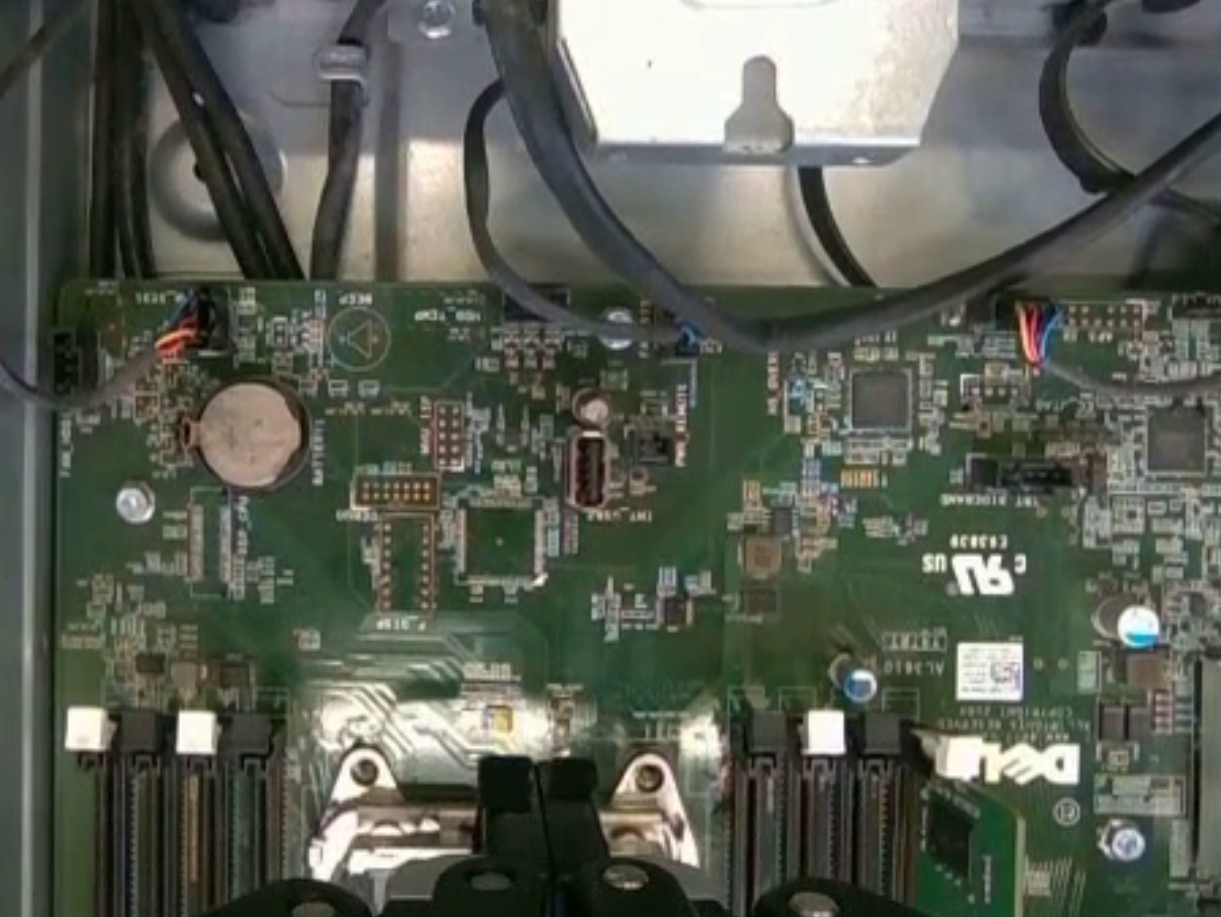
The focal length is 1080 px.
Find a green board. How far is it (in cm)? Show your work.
Location: (902, 508)
Endpoints: (58, 619), (1196, 667)
Size in pixels = sqrt((1196 - 58)^2 + (667 - 619)^2) = 1139 px
Physical size ≈ 22.5 cm
Distance = focal length * physical size / size in pixels = 1080 * 22.5 / 1139 = 21.3 cm
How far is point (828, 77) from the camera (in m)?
0.129
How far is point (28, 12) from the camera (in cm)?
20.3
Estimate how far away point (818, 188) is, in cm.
21.3
